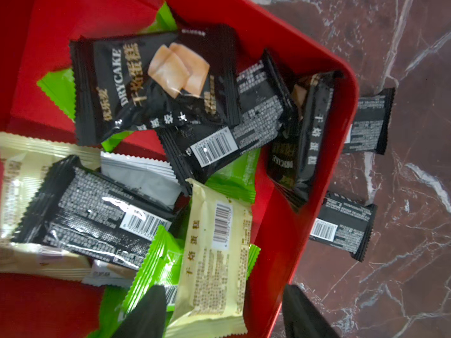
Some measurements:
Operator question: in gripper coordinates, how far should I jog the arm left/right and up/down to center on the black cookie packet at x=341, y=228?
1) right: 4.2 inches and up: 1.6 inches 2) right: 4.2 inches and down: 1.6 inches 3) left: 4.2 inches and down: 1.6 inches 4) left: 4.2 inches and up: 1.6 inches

2

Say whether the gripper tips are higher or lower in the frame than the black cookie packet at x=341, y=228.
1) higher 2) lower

2

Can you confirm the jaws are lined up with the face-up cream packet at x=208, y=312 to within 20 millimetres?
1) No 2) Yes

1

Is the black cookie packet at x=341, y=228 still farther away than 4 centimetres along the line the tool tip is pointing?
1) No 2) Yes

2

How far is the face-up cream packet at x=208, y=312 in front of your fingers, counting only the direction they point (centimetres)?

1.2 centimetres

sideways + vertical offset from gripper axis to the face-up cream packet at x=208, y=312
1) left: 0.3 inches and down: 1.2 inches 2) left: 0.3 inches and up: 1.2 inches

1

